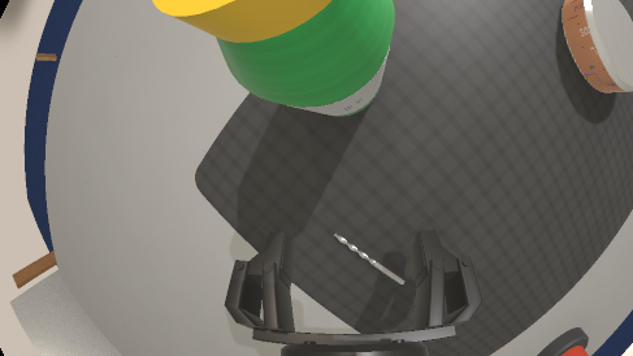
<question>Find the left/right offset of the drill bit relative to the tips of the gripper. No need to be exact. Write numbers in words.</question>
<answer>twelve millimetres right</answer>
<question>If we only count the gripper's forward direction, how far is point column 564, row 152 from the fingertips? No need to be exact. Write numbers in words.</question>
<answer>forty millimetres</answer>
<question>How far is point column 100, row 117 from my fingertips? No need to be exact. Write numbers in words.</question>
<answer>two hundred eighty-nine millimetres</answer>
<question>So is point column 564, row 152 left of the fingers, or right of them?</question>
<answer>right</answer>
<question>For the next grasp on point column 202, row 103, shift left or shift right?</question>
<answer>left</answer>
